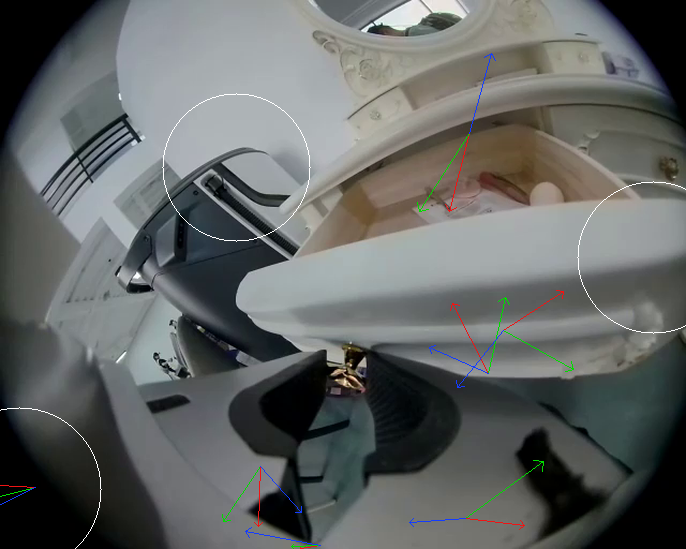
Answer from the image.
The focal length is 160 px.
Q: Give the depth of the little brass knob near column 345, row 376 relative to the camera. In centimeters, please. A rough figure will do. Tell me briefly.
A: Close to 10 centimeters.
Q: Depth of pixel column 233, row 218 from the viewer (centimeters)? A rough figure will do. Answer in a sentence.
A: It's 41 centimeters away.
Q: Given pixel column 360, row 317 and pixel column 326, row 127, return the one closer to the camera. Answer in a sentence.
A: The closer one is pixel column 360, row 317.
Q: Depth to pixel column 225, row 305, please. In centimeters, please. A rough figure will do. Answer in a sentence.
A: It's 40 centimeters away.
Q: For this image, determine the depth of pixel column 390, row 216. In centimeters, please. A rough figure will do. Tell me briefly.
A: 28 centimeters from the camera.
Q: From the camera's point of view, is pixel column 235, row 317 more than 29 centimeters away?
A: yes
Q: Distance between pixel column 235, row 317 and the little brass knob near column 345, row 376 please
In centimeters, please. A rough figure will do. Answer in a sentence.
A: It's about 46 centimeters.
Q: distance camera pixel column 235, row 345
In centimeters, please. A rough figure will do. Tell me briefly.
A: Roughly 45 centimeters from the viewpoint.
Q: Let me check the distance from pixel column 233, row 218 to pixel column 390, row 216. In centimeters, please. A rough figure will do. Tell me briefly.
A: 45 centimeters or so.
